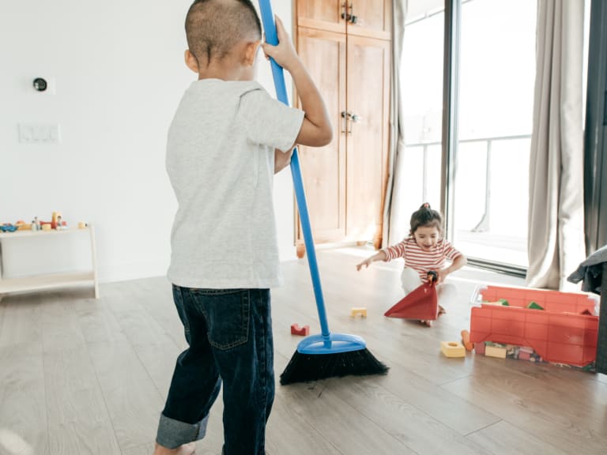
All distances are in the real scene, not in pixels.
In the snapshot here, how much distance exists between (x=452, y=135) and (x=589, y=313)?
1933 millimetres

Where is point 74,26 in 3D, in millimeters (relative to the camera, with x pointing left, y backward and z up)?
(1347, -2799, 1184)

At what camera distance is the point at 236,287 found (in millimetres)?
854

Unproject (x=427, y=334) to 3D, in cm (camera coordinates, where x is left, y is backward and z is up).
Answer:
(-51, -195, -44)

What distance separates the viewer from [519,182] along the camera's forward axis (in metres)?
4.76

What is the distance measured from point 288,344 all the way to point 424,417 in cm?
69

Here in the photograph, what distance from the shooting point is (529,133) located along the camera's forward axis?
14.1ft

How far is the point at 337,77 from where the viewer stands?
3836mm

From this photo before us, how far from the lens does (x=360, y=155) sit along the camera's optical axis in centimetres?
404

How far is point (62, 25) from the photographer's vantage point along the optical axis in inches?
109

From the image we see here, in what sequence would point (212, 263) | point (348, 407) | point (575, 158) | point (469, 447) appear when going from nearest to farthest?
point (212, 263) < point (469, 447) < point (348, 407) < point (575, 158)

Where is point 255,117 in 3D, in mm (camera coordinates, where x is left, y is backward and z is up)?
(84, -836, 194)

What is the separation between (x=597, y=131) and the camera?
2535 millimetres

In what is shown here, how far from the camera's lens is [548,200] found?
267cm

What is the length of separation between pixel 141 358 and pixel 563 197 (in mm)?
2287

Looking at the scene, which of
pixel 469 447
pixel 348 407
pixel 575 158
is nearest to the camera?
pixel 469 447

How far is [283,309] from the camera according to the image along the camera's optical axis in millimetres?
2318

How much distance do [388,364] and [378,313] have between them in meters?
0.61

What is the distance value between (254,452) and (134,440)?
0.48 metres

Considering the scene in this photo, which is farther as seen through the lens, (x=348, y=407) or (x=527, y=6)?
(x=527, y=6)

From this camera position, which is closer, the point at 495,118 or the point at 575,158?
the point at 575,158

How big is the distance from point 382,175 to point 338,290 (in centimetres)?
173

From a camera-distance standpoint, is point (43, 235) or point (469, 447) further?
point (43, 235)
